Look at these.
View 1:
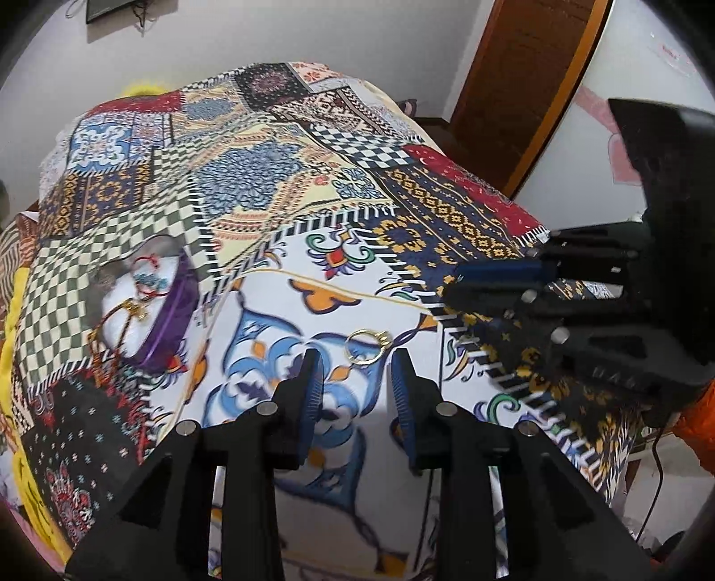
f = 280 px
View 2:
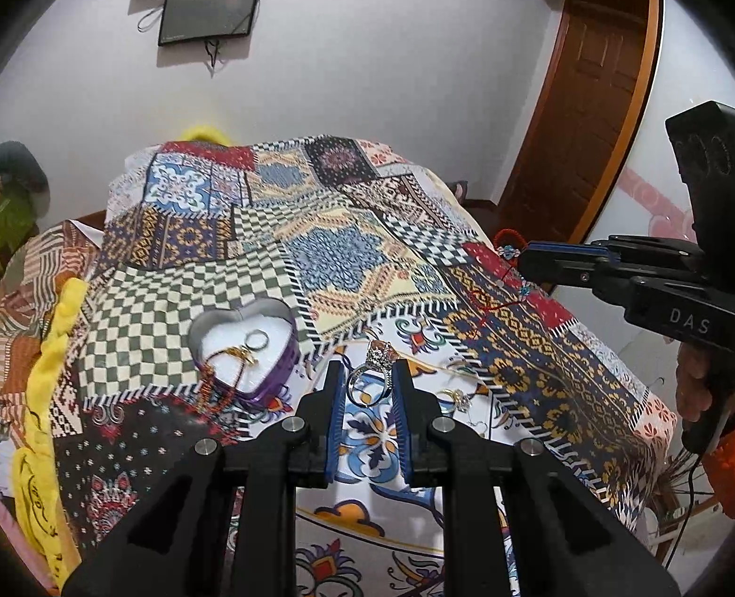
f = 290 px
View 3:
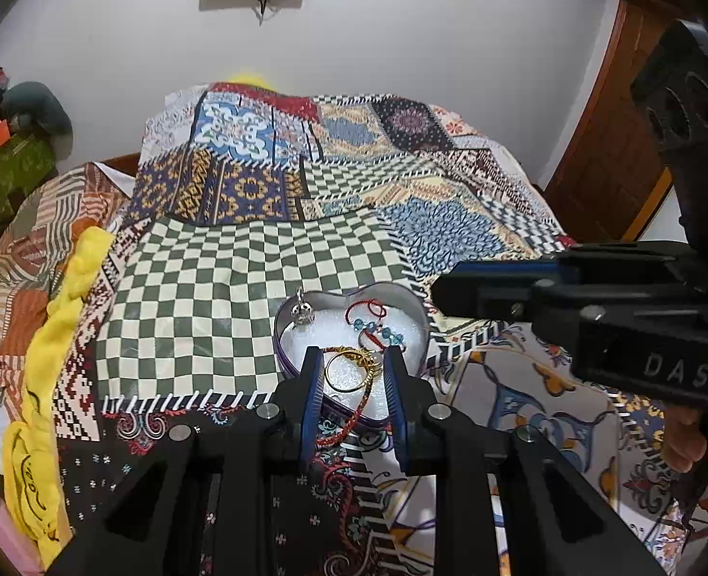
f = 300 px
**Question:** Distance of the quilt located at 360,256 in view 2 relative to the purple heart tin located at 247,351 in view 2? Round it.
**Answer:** 18 centimetres

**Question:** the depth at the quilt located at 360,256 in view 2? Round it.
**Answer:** 35 centimetres

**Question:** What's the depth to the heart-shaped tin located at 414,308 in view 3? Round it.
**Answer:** 20 centimetres

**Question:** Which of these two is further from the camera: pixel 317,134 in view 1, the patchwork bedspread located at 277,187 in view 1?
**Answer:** pixel 317,134 in view 1

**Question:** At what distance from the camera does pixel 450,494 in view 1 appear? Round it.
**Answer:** 5 centimetres

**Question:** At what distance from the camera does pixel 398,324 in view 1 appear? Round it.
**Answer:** 15 centimetres

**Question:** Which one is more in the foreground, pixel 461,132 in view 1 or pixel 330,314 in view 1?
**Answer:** pixel 330,314 in view 1

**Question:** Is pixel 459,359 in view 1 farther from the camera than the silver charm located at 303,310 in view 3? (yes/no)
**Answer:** no

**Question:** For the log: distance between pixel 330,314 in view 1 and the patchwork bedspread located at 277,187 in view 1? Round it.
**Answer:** 15 centimetres

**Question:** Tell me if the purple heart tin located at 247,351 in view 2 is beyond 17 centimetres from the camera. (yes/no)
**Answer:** yes

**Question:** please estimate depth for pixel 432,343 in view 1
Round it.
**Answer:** 15 centimetres

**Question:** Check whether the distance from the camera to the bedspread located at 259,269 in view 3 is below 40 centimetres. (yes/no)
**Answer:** yes

